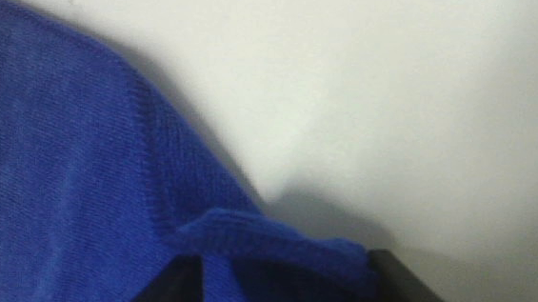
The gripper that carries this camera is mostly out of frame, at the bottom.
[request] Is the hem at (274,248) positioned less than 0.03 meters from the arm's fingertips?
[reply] Yes.
